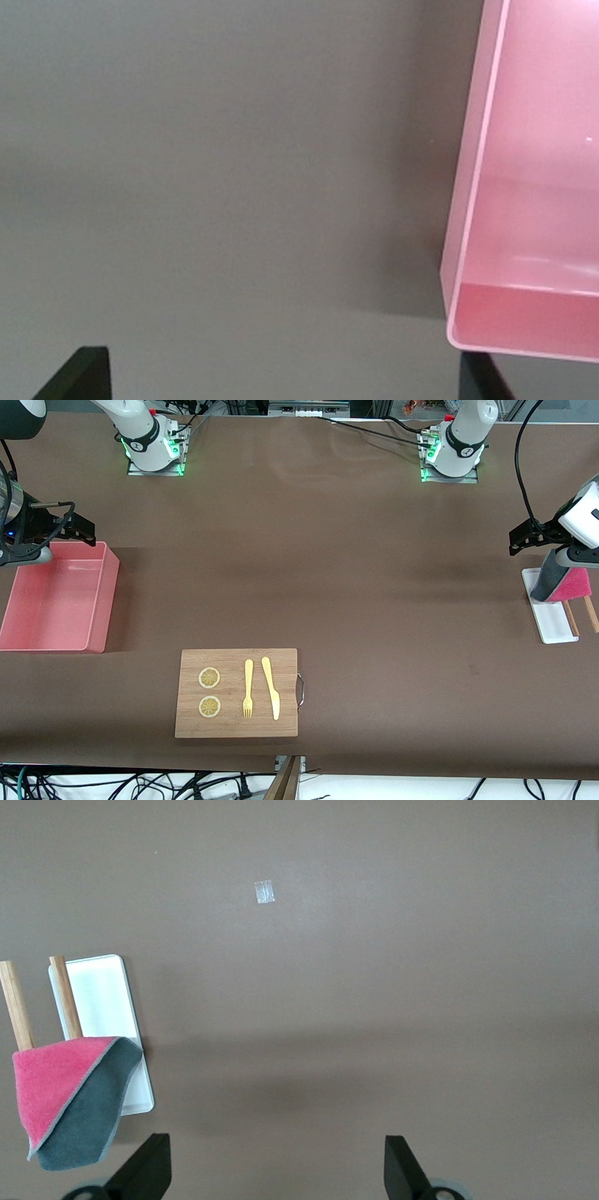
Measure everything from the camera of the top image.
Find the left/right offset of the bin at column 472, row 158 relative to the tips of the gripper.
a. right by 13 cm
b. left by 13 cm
a
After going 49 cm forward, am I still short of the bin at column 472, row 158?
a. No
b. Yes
a
